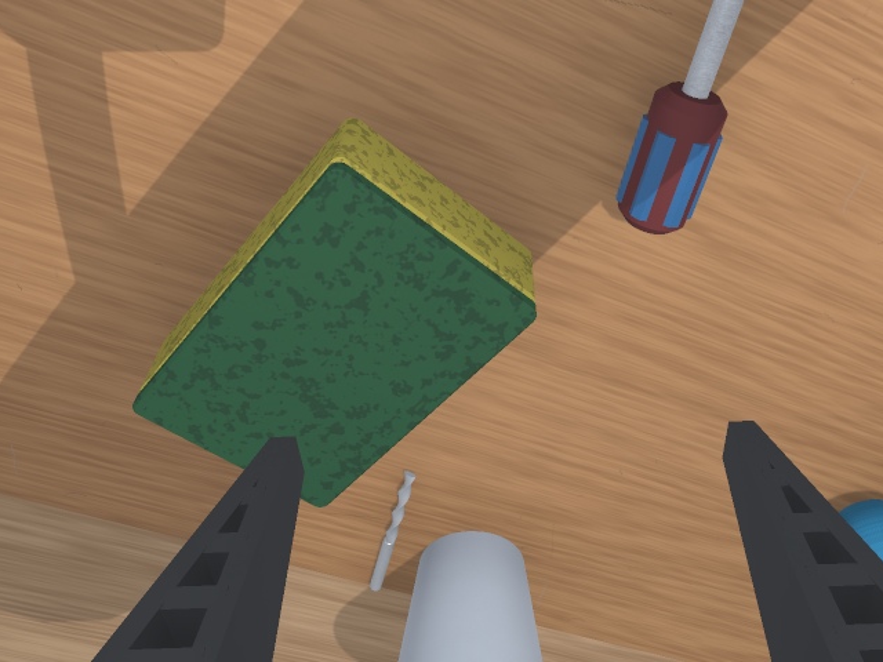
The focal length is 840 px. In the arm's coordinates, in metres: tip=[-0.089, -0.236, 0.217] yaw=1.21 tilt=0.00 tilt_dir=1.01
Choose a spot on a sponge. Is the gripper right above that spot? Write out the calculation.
Sponge: pixel (342, 317)
Spot straight below the gripper: (500, 116)
Gap right in the image ≈ -0.047 m
Gap up in the image ≈ -0.045 m
Image right, in the arm's axes = (cos(yaw), sin(yaw)) = (cos(1.21), sin(1.21)) = (0.353, 0.936)
Image up, in the arm's axes = (-sin(yaw), cos(yaw)) = (-0.936, 0.353)
Move = gap right · image right + gap up · image up = -0.047 · (0.353, 0.936) + (-0.045) · (-0.936, 0.353) = (0.026, -0.060) m
Goal = tip + move = (-0.089, -0.236) + (0.026, -0.060) = (-0.063, -0.296) m
Length of the move = √(0.026² + (-0.060)²) = 0.065 m
Lined up (within 0.02 m)? 0.065 ≥ 0.02, so no
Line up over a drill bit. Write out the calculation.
Drill bit: pixel (392, 534)
Spot straight below the gripper: (500, 116)
Gap right in the image ≈ -0.051 m
Gap up in the image ≈ -0.181 m
Image right, in the arm's axes = (cos(yaw), sin(yaw)) = (cos(1.21), sin(1.21)) = (0.353, 0.936)
Image up, in the arm's axes = (-sin(yaw), cos(yaw)) = (-0.936, 0.353)
Move = gap right · image right + gap up · image up = -0.051 · (0.353, 0.936) + (-0.181) · (-0.936, 0.353) = (0.151, -0.112) m
Goal = tip + move = (-0.089, -0.236) + (0.151, -0.112) = (0.062, -0.348) m
Length of the move = √(0.151² + (-0.112)²) = 0.188 m
Lined up before moving (within 0.02 m)? 0.188 ≥ 0.02, so no
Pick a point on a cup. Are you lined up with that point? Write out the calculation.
Cup: pixel (471, 603)
Spot straight below the gripper: (500, 116)
Gap right in the image ≈ -0.017 m
Gap up in the image ≈ -0.181 m
Image right, in the arm's axes = (cos(yaw), sin(yaw)) = (cos(1.21), sin(1.21)) = (0.353, 0.936)
Image up, in the arm's axes = (-sin(yaw), cos(yaw)) = (-0.936, 0.353)
Move = gap right · image right + gap up · image up = -0.017 · (0.353, 0.936) + (-0.181) · (-0.936, 0.353) = (0.163, -0.080) m
Goal = tip + move = (-0.089, -0.236) + (0.163, -0.080) = (0.074, -0.316) m
Length of the move = √(0.163² + (-0.080)²) = 0.182 m
Lined up (within 0.02 m)? 0.182 ≥ 0.02, so no
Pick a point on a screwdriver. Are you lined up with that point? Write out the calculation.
Screwdriver: pixel (679, 137)
Spot straight below the gripper: (500, 116)
Gap right in the image ≈ 0.049 m
Gap up in the image ≈ 0.001 m
Image right, in the arm's axes = (cos(yaw), sin(yaw)) = (cos(1.21), sin(1.21)) = (0.353, 0.936)
Image up, in the arm's axes = (-sin(yaw), cos(yaw)) = (-0.936, 0.353)
Move = gap right · image right + gap up · image up = 0.049 · (0.353, 0.936) + 0.001 · (-0.936, 0.353) = (0.016, 0.046) m
Goal = tip + move = (-0.089, -0.236) + (0.016, 0.046) = (-0.073, -0.190) m
Length of the move = √(0.016² + 0.046²) = 0.049 m
Lined up (within 0.02 m)? 0.049 ≥ 0.02, so no
